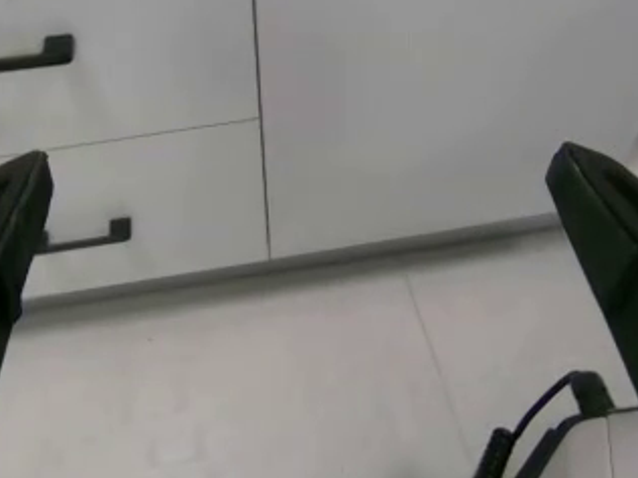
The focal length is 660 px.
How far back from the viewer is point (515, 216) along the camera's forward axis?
76.7 cm

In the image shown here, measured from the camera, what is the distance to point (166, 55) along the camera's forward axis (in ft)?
1.627

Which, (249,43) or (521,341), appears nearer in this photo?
(249,43)

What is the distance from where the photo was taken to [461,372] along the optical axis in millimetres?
777

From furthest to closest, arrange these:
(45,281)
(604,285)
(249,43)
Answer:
(45,281) → (249,43) → (604,285)

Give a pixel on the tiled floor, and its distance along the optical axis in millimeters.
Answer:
(281, 384), 760 millimeters

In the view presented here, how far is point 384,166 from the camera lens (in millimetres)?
652

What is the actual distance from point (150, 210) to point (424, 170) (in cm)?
27.5

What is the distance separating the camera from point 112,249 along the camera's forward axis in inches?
26.12

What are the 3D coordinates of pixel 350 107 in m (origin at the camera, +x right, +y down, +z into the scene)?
(0.026, -0.115, 0.581)

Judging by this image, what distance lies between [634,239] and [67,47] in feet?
1.450

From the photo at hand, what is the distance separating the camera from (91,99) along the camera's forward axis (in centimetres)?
51.4

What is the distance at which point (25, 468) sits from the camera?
68.6cm

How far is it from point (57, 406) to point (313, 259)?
351 millimetres

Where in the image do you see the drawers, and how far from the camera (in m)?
(19, 3), 0.438 m

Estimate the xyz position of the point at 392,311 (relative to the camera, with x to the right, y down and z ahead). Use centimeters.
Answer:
(8.7, 8.8, 82.1)

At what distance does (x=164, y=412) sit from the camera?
733 mm

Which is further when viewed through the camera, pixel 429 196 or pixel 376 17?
pixel 429 196

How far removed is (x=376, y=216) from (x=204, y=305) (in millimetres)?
253
